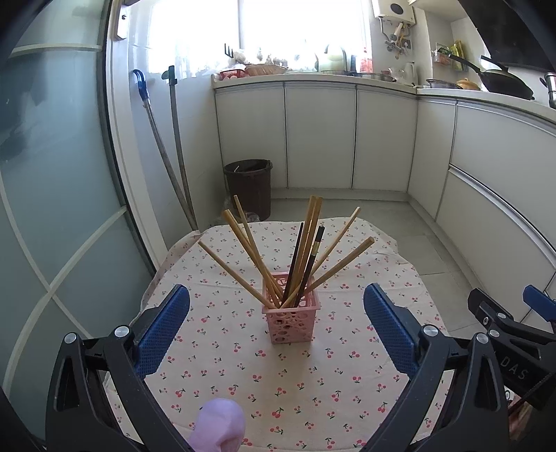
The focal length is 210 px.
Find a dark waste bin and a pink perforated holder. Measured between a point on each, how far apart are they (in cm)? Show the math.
Dark waste bin: pixel (247, 178), depth ~ 100.7 cm
Pink perforated holder: pixel (290, 324), depth ~ 28.2 cm
Gap in the image plane ~ 40.7 cm
Depth gap = 100.7 - 28.2 = 72.5 cm
Distance = sqrt(gap in the image plane**2 + depth gap**2) = sqrt(40.7**2 + 72.5**2) = 83.1 cm
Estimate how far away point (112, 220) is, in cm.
33.4
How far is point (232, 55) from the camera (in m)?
1.214
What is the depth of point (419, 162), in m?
1.039
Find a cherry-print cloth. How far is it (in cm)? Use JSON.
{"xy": [325, 393], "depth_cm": 23.6}
